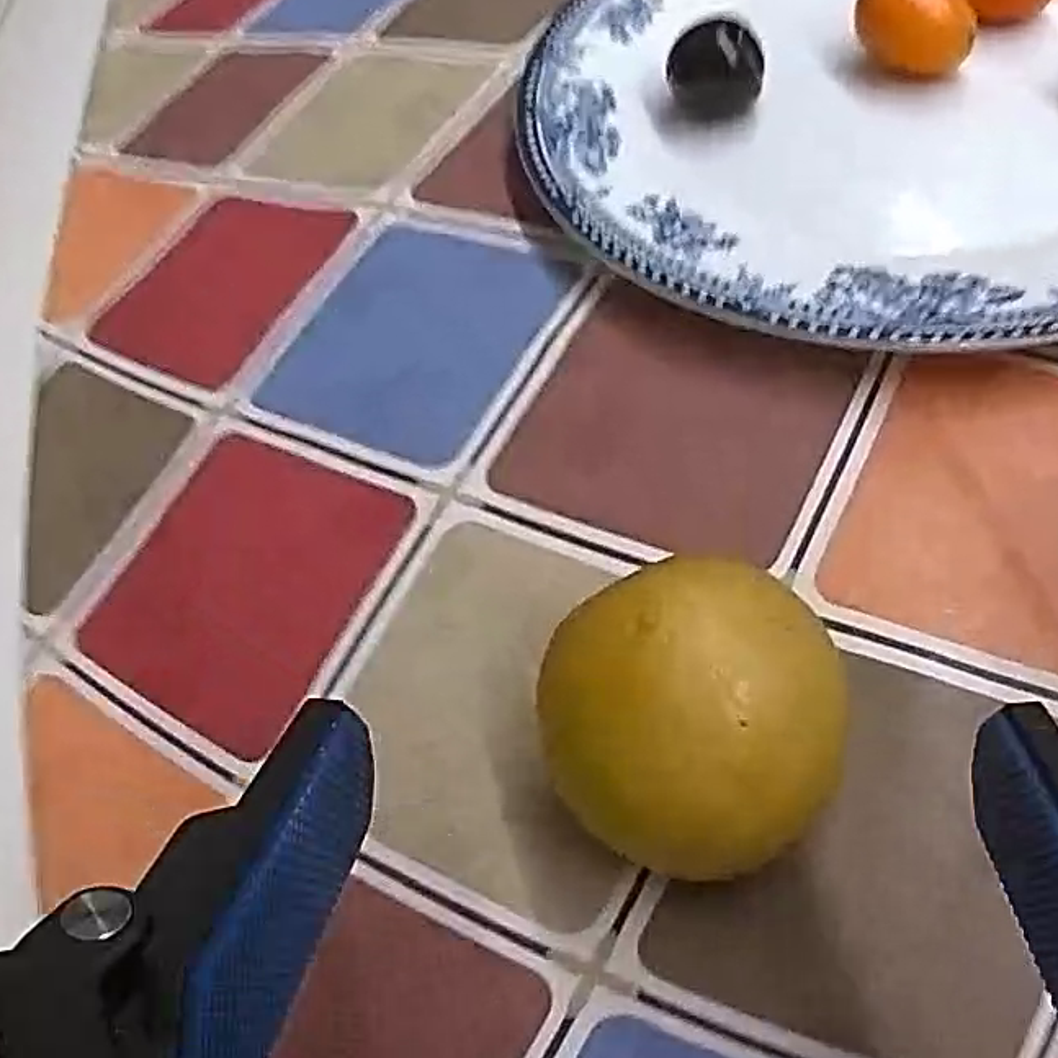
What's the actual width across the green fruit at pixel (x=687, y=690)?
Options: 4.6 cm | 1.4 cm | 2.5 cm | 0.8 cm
4.6 cm
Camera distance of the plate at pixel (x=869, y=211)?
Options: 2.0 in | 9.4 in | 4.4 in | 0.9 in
9.4 in
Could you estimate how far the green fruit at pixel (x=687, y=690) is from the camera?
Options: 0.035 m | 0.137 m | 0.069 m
0.137 m
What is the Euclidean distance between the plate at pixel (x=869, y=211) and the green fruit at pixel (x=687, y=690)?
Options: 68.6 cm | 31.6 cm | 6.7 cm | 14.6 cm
14.6 cm
